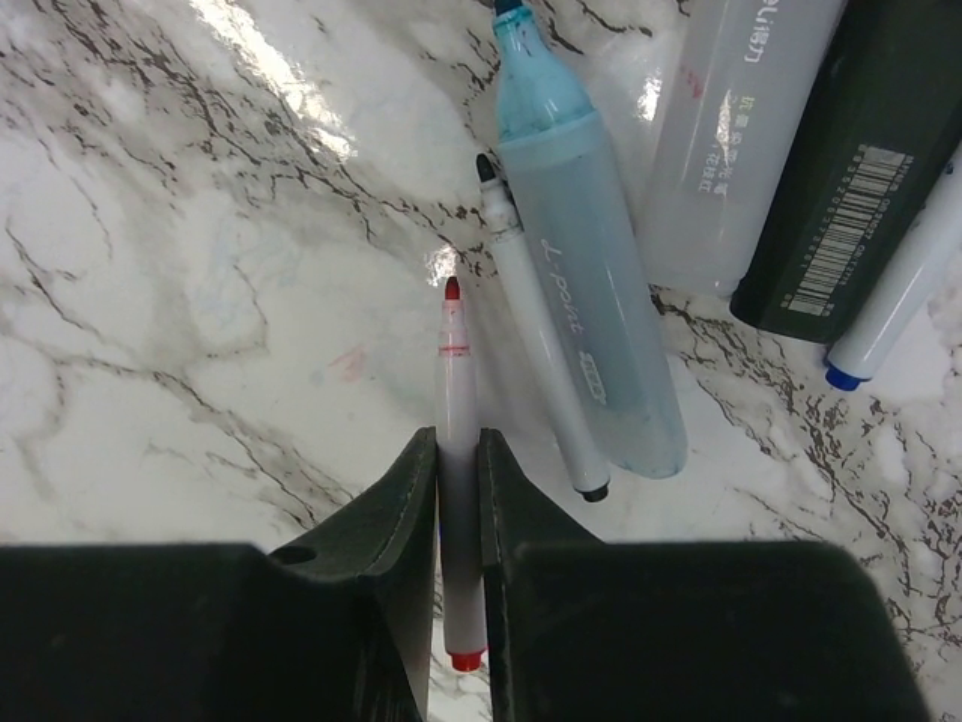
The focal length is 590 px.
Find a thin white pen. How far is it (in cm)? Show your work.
Pixel: (459, 429)
Endpoints: (451, 277), (466, 671)
Span in the image = √((466 − 451)² + (671 − 277)²) = 394 px
Physical span ≈ 8.6 cm
Distance from the camera = focal length × physical span / span in the image = 590 × 8.6 / 394 = 12.9 cm
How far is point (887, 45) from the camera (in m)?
0.096
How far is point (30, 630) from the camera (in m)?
0.032
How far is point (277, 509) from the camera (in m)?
0.177
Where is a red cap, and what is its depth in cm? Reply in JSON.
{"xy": [466, 662], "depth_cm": 12.7}
